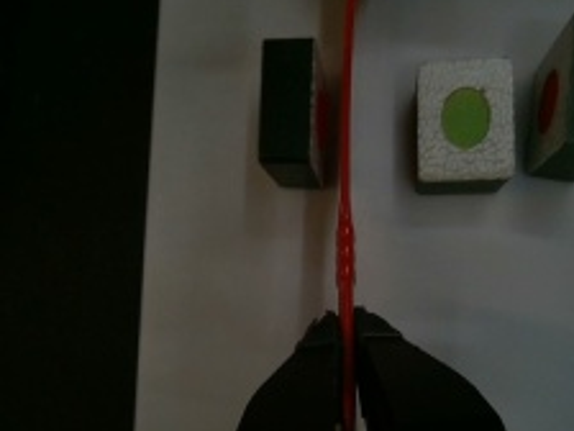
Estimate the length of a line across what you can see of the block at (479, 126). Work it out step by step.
True span: about 3.0 cm
Edge pixels: (418, 126), (513, 126)
Span in the image = 513 - 418 = 95 px
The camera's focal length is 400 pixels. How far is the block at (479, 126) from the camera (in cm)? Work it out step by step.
Depth = focal length * true span / span in the image = 400 * 3.0 / 95 = 12.6 cm
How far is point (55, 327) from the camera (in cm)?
16.7
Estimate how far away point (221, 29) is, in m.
0.165
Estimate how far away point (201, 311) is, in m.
0.162
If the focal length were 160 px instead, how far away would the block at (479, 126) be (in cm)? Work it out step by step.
Depth = focal length * true span / span in the image = 160 * 3.0 / 95 = 5.1 cm
